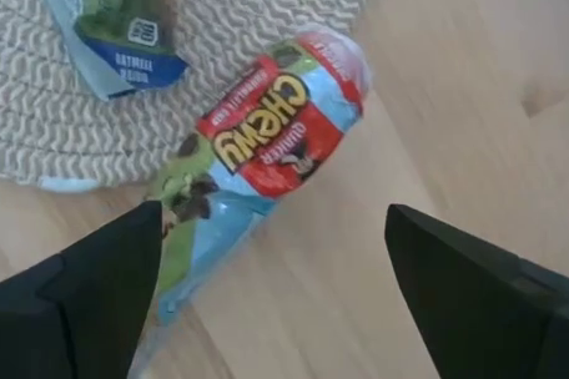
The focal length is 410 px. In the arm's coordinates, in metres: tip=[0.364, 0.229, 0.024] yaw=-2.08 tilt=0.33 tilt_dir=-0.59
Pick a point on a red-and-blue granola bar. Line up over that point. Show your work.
Red-and-blue granola bar: at (263, 142)
Where the gripper would land: (268, 210)
Offset right in the picture ≈ -0.004 m
Offset up in the picture ≈ 0.022 m
Picture right, in the arm's axes = (cos(yaw), sin(yaw)) = (cos(-2.08), sin(-2.08)) = (-0.487, -0.873)
Picture up, in the arm's axes = (-sin(yaw), cos(yaw)) = (0.873, -0.487)
Move = offset right × picture right + offset up × picture up = -0.004 × (-0.487, -0.873) + 0.022 × (0.873, -0.487) = (0.021, -0.007) m
Target = tip + move = (0.364, 0.229) + (0.021, -0.007) = (0.385, 0.222) m
Distance to move = √(0.021² + (-0.007)²) = 0.022 m
Lined up to begin with (within 0.02 m)? 0.022 ≥ 0.02, so no
